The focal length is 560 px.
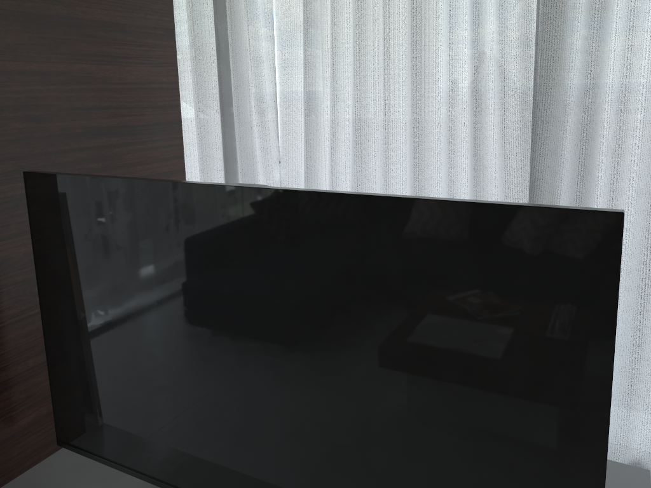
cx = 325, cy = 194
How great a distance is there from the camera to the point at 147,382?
1223 mm

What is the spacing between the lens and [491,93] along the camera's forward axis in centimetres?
211

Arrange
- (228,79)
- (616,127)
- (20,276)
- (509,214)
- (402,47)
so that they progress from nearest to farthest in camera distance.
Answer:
1. (509,214)
2. (20,276)
3. (616,127)
4. (402,47)
5. (228,79)

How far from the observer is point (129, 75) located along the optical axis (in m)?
1.68

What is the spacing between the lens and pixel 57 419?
1.41m

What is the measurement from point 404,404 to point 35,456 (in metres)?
1.11

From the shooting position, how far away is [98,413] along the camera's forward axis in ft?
4.35

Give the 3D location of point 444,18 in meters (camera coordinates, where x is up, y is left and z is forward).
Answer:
(0.67, -0.46, 2.14)

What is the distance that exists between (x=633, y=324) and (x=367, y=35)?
1.45 meters

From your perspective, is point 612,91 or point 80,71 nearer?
point 80,71

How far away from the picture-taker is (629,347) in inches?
77.6

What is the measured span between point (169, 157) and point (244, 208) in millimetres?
920

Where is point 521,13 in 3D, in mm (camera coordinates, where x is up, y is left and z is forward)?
(641, -697, 1996)

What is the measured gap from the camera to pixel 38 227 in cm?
131

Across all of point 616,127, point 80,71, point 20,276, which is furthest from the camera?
point 616,127

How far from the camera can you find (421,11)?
6.98 ft

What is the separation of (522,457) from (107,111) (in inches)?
53.5

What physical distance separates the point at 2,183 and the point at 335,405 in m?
0.96

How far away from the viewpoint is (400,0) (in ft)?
7.31

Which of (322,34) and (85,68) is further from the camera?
(322,34)

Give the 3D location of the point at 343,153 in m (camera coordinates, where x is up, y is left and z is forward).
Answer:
(0.18, -0.08, 2.45)

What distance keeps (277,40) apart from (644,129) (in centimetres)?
149

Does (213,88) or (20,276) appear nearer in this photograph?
(20,276)
